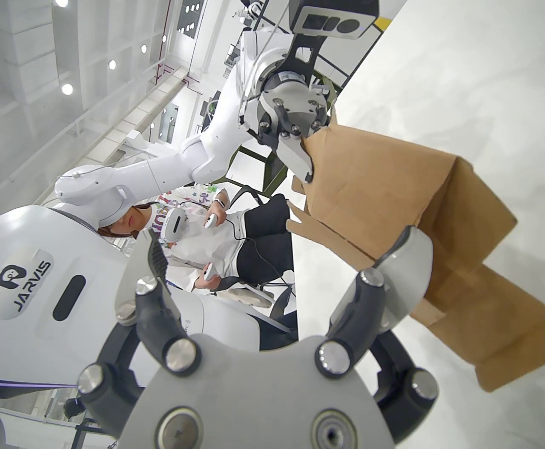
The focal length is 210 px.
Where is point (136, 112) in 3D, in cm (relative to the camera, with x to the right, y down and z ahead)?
(-343.3, -268.4, 522.3)

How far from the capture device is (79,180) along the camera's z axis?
42.3 cm

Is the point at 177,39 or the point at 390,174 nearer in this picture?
the point at 390,174

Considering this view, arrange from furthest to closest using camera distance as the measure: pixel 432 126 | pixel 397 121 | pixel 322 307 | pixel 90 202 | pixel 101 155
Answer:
pixel 101 155, pixel 90 202, pixel 322 307, pixel 397 121, pixel 432 126

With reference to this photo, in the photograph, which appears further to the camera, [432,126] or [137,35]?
[137,35]

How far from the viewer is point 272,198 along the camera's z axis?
91.1 cm

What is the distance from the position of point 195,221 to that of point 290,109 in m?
0.809

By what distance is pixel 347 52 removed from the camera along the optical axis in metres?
1.209

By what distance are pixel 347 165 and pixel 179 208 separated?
2.885 feet

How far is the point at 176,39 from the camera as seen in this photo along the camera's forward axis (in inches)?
210.36

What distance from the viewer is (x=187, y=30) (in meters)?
5.162

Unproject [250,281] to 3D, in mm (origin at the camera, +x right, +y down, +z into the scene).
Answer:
(-73, 307, 915)

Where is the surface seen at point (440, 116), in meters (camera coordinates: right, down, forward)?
(0.232, -0.130, 0.254)

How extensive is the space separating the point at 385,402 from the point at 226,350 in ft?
0.184

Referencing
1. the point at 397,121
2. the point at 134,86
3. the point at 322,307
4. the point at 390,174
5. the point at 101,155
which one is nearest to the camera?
the point at 390,174

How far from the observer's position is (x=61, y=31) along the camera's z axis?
3.223 meters

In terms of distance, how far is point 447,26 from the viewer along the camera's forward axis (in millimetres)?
267

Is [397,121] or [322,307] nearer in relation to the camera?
[397,121]

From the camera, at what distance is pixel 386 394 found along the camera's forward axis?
0.211 feet

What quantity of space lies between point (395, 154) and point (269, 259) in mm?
750

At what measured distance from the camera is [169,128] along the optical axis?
562.0 cm

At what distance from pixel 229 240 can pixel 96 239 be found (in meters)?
0.597

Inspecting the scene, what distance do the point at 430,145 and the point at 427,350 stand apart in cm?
25.0
